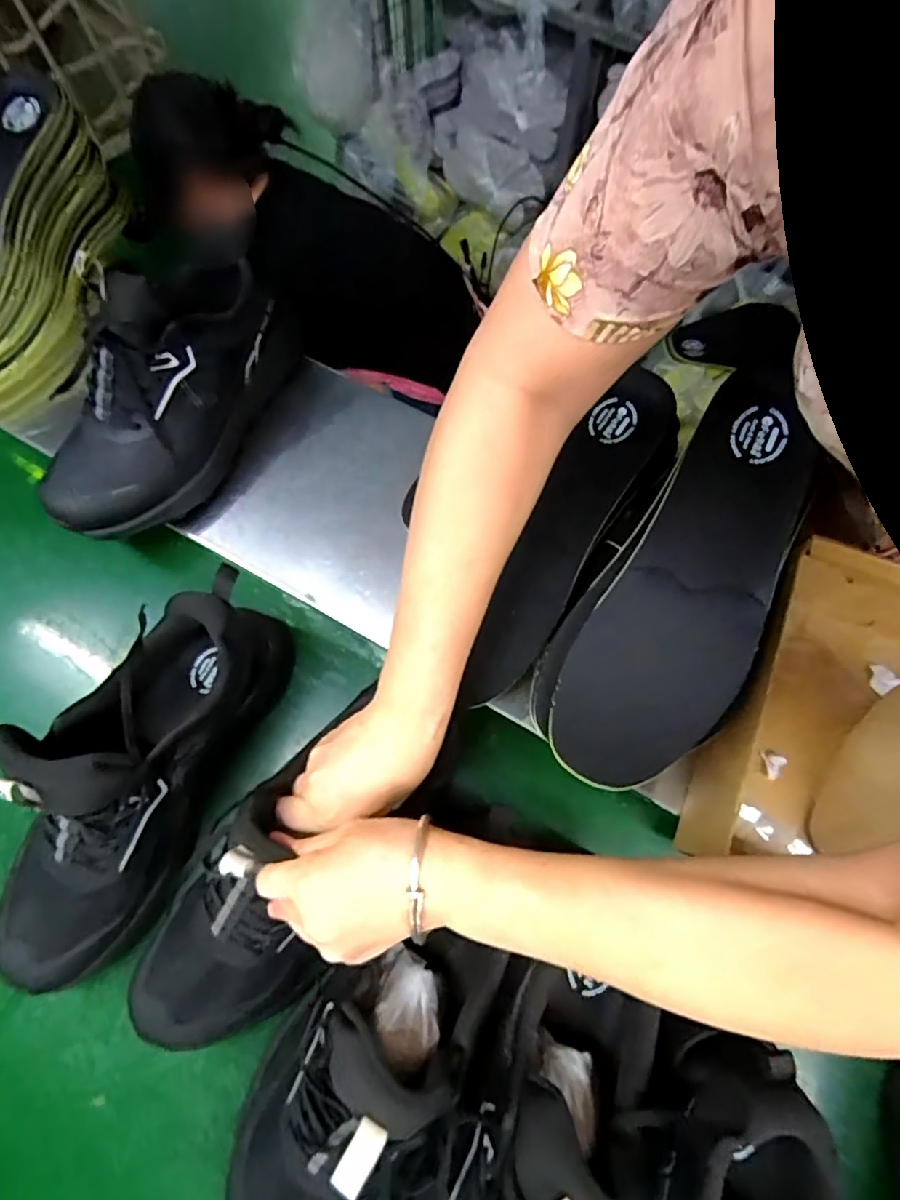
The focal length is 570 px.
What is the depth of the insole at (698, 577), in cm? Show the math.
Opposite edges: (787, 373), (561, 764)
Actual span across the line of sight ≈ 30.3 cm
Span in the image = √((787 − 561)² + (764 − 373)²) = 452 px
Depth = focal length × actual span / span in the image = 570 × 30.3 / 452 = 38.2 cm
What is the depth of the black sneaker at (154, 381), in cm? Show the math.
Opposite edges: (220, 266), (137, 533)
Actual span across the line of sight ≈ 25.6 cm
Span in the image = √((220 − 137)² + (533 − 266)²) = 280 px
Depth = focal length × actual span / span in the image = 570 × 25.6 / 280 = 52.1 cm
